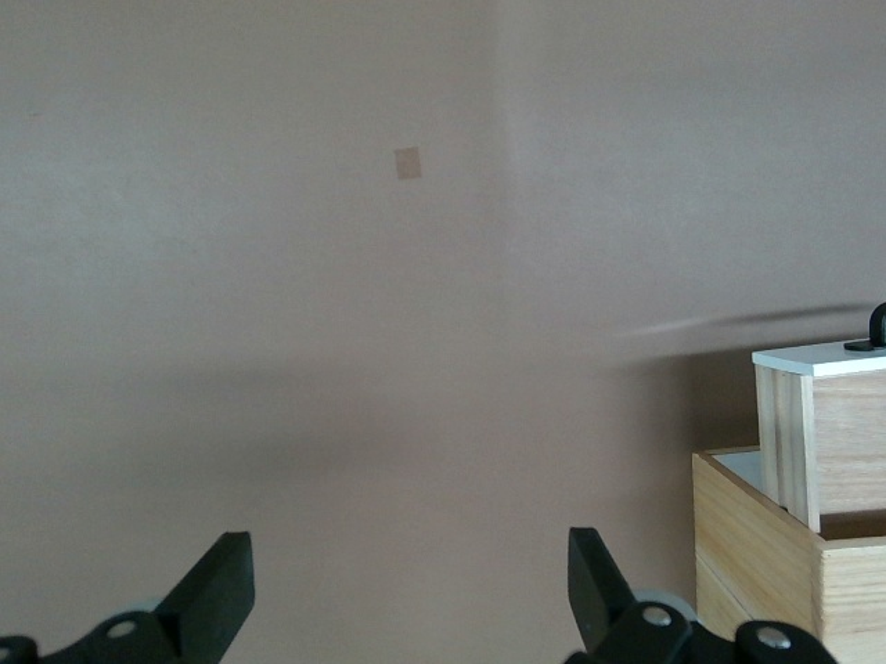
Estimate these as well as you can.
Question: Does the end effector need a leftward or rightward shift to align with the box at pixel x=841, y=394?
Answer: Confirmed: right.

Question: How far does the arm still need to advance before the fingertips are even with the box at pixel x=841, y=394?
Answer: About 0.274m along the axis.

